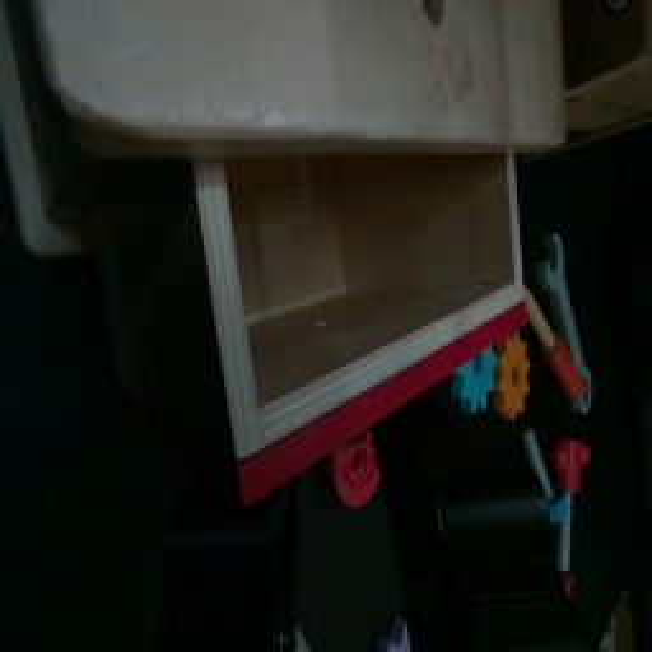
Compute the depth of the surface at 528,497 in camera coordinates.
7.2 centimeters.
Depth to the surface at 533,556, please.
7.1 centimeters.
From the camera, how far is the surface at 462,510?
7.1 centimeters.
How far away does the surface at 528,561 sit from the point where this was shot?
7.1 centimeters.
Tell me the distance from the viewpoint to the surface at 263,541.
7.0 centimeters.
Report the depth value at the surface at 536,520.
7.1 centimeters.
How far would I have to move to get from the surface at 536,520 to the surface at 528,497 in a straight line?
0.3 centimeters.
